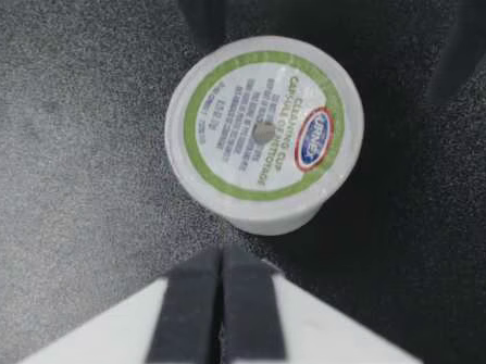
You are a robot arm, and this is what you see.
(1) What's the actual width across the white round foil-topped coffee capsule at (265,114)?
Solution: approximately 5.1 centimeters
